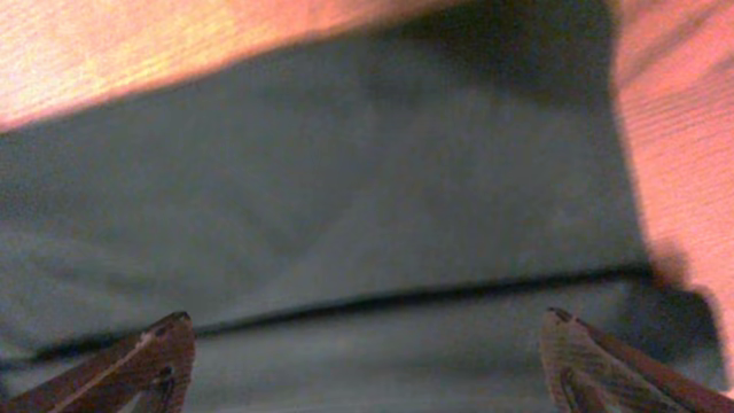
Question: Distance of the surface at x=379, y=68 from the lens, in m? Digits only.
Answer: 0.201

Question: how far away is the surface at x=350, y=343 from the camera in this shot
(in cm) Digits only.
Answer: 23.6

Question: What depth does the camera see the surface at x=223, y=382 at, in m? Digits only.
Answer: 0.261

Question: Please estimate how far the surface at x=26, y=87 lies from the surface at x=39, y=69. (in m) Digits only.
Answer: 0.017

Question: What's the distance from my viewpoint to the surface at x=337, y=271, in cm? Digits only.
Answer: 22.8

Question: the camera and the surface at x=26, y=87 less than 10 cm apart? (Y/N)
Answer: N

